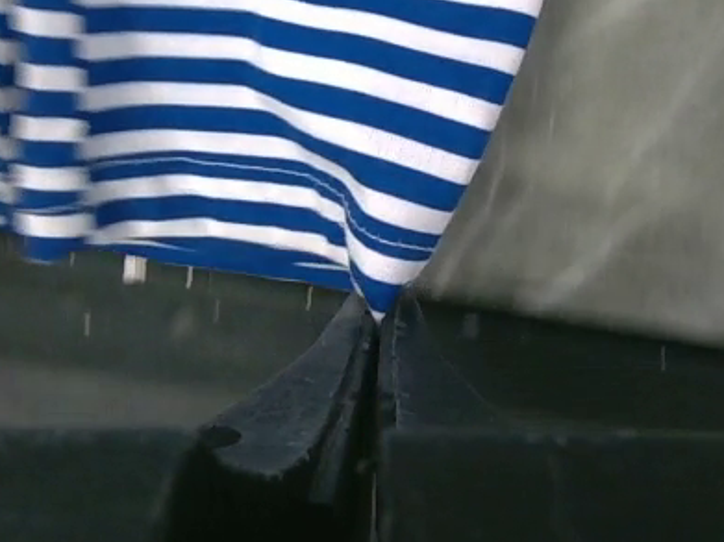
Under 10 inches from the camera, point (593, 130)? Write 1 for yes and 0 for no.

1

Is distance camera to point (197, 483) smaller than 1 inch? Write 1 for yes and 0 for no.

0

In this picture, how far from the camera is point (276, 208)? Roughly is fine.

6 inches

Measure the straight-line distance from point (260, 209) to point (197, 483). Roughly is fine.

4 inches

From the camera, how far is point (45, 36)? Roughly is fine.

5 inches

